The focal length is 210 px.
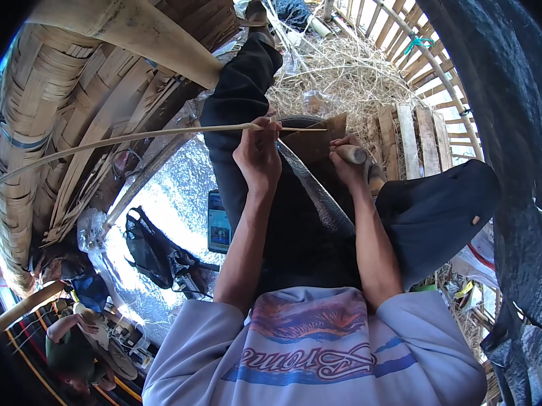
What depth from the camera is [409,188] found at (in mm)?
430

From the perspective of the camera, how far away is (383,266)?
32.5 cm

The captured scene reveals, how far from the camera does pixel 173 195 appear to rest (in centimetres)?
59.8

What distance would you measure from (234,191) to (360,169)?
0.253 metres

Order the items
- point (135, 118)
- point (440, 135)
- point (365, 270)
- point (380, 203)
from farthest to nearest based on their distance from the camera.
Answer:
point (440, 135), point (380, 203), point (135, 118), point (365, 270)

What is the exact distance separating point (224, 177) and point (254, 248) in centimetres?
14.0

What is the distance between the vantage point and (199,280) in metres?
0.607

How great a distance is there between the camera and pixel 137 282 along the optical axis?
0.692 m

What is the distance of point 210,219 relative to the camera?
1.865 ft

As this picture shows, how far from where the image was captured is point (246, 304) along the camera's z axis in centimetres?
34.7

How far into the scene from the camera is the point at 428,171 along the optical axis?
27.09 inches

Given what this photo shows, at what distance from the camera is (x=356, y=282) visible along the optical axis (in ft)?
1.185

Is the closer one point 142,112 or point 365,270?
point 365,270

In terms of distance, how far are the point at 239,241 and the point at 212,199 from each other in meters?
0.247

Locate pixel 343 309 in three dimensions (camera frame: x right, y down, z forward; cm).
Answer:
(10.8, 16.7, 27.8)

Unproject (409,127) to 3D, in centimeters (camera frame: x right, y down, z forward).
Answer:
(56.9, -31.6, 67.9)

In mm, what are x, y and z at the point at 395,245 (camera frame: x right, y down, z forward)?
(242, 85, 349)

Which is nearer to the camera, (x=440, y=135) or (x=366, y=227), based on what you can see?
(x=366, y=227)

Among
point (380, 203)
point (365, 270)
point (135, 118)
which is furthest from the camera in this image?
point (380, 203)

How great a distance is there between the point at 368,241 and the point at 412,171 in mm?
536

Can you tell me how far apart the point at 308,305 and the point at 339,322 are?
0.207 ft

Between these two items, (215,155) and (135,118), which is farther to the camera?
(135,118)

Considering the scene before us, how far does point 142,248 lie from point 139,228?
0.230 feet
